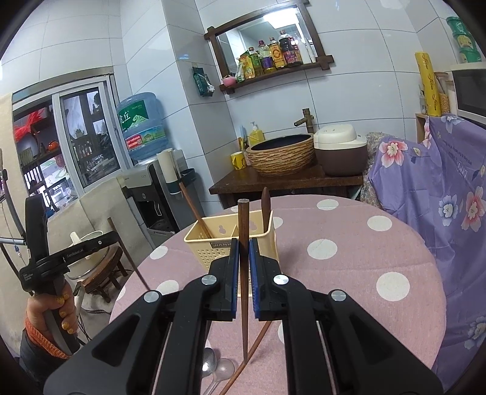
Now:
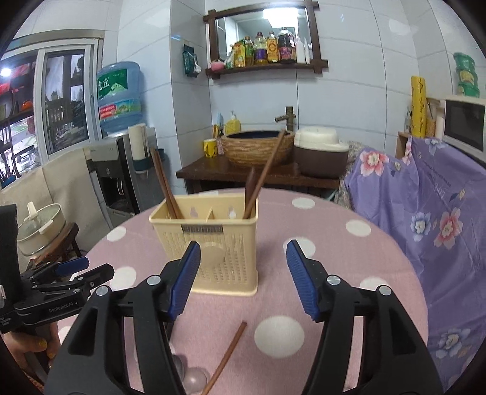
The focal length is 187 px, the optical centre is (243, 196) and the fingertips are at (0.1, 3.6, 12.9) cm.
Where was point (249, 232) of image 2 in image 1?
[265, 242]
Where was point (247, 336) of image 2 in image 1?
[272, 330]
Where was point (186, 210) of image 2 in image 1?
[214, 228]
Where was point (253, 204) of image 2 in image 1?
[267, 218]
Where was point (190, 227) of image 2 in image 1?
[219, 243]
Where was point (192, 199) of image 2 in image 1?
[219, 218]
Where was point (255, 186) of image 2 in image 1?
[267, 202]
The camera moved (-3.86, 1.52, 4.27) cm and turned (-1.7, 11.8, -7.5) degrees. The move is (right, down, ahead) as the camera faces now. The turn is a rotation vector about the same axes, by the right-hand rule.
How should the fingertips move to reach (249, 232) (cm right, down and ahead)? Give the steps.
Match in image 1: (265, 242)
Lens distortion: small
Corrected for the turn = (265, 242) rotated by (1.7, -11.8, 7.5) degrees = (221, 236)
Disparity in x = 221 - 249 = -28 px
Pixels from centre = 221 - 243 = -22 px
Depth = (focal length * move right - pixels from centre * move ahead) / disparity = (187 * (-3.86) - (-22) * 4.27) / (-28) = (-721.82 - (-93.94)) / (-28) = -627.88 / (-28) = 22.4 cm
Right of the camera = (x - centre x) * depth / focal length = (249 - 243) * 22.4 / 187 = 0.7 cm
Down from the camera = (y - centre y) * depth / focal length = (232 - 196) * 22.4 / 187 = 4.3 cm
Offset = (right, down, depth) - fingertips = (0.7, 4.3, 22.4) - (0.1, 3.6, 12.9) = (0.6, 0.7, 9.5) cm
Between the fingers? no
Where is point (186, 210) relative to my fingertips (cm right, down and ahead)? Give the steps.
Match in image 1: (214, 228)
Lens distortion: too large to triangulate
Depth: about 28.6 cm
Right of the camera: about -9.1 cm
Down from the camera: about 2.2 cm
Offset = (right, down, depth) - fingertips = (-9.1, 2.2, 28.6) - (0.1, 3.6, 12.9) = (-9.2, -1.4, 15.7) cm
Between the fingers? no
